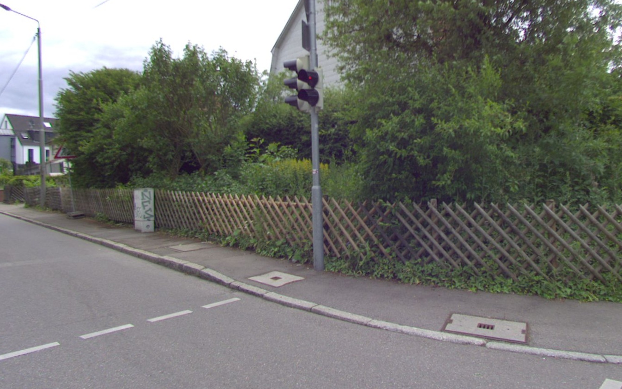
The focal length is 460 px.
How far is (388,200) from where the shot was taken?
6885mm

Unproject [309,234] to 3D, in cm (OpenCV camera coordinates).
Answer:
(-3, 67, 807)

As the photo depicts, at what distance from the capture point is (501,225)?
19.9 feet

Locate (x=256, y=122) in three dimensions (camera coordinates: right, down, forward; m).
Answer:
(-1.73, -2.25, 14.82)

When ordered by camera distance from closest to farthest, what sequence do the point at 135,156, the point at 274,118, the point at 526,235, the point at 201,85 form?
1. the point at 526,235
2. the point at 201,85
3. the point at 274,118
4. the point at 135,156

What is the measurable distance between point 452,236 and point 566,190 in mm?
2059

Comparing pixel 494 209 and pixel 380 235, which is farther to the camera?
pixel 380 235

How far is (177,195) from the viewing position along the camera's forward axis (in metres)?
11.3

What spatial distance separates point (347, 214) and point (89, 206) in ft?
40.9

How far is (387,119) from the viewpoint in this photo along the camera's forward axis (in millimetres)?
6797

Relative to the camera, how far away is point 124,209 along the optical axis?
1417 cm

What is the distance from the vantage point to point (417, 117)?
6235 mm

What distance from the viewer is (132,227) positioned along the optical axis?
13.7m

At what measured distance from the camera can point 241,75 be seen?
12.2 m

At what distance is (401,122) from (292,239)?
2.83m

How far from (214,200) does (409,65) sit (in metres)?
4.93

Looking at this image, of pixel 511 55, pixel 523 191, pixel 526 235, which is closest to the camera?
pixel 526 235

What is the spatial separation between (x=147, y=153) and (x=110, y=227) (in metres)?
2.54

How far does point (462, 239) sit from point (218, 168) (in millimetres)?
8220

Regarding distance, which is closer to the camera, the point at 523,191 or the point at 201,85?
the point at 523,191

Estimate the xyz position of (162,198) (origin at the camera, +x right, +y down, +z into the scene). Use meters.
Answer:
(-3.79, 0.09, 12.06)

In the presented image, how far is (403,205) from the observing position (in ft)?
21.2

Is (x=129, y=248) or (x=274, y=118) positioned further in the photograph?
(x=274, y=118)
